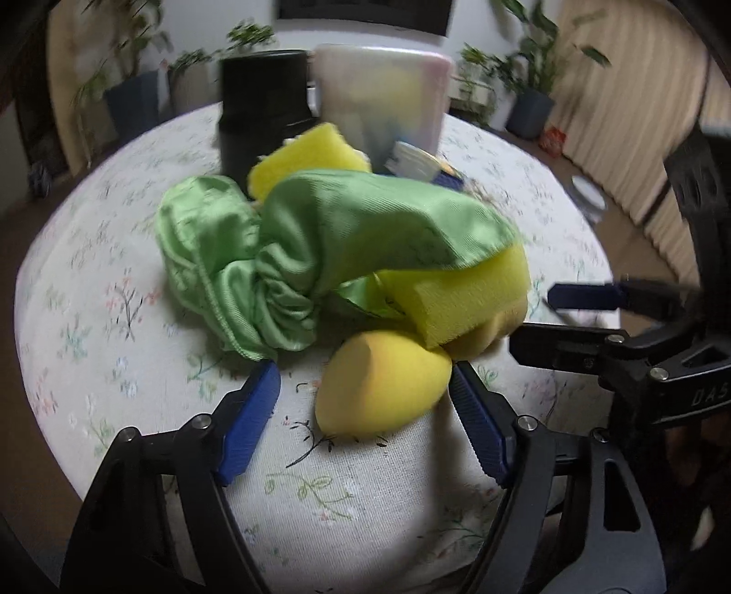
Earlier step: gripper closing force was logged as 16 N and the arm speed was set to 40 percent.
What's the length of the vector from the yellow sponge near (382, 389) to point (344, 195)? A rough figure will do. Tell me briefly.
Looks like 6 centimetres.

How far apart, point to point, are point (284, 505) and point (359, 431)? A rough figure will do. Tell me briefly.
Just about 5 centimetres.

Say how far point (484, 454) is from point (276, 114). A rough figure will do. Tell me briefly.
Estimated: 21 centimetres.

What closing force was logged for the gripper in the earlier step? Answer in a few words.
16 N

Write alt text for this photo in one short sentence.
A black gripper with blue pads reaches around a yellow object on a table with a floral cloth.

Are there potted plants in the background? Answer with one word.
Yes

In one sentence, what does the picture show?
A gripper's open jaws are on either side of a rounded yellow object on a round table with a floral cover, with a shiny green cloth, yellow sponges and two containers behind it.

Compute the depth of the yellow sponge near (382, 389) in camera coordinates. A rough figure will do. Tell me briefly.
Roughly 8 centimetres from the viewpoint.

